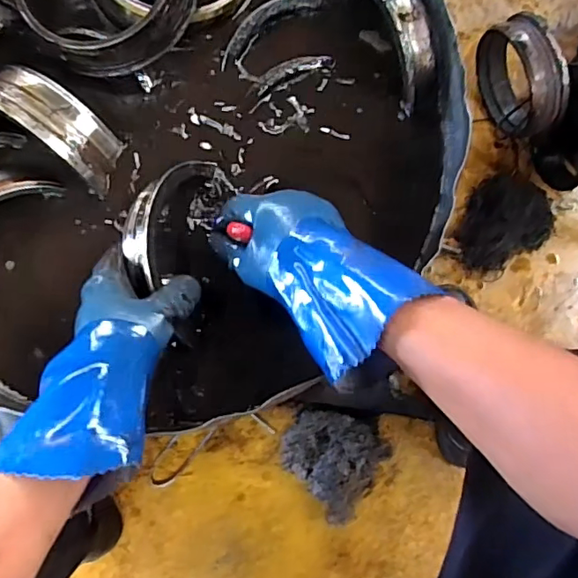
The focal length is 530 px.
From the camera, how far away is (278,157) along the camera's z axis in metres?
0.539

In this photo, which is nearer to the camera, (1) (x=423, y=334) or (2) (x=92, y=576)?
(1) (x=423, y=334)

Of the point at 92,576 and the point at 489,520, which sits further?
the point at 92,576

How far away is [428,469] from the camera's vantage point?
0.842 metres

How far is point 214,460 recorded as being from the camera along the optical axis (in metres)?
0.825

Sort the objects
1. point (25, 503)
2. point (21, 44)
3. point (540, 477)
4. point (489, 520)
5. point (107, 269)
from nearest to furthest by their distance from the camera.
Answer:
point (540, 477)
point (25, 503)
point (489, 520)
point (107, 269)
point (21, 44)

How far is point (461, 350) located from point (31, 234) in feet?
1.378

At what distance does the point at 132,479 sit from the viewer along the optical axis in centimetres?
82.8

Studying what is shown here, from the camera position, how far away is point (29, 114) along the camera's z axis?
0.483 meters

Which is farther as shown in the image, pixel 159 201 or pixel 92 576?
pixel 92 576

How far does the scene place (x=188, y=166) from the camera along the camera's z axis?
496 mm

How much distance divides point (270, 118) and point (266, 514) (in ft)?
1.920

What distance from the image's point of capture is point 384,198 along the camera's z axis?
0.530 m

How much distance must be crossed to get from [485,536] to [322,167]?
0.359 metres

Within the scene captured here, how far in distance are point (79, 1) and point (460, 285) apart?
26.92 inches

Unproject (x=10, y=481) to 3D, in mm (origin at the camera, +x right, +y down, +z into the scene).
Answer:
(-170, 117, 328)

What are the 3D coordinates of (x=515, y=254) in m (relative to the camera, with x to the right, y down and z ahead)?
(0.380, -0.058, 0.882)

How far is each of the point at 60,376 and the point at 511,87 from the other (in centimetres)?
89.2

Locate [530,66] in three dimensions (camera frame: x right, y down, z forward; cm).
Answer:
(34.7, -31.9, 74.9)

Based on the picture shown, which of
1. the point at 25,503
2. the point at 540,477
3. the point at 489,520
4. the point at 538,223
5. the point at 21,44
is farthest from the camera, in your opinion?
the point at 538,223

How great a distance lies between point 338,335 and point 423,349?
5.7 centimetres

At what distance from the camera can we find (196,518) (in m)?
0.808

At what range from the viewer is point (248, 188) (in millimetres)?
531
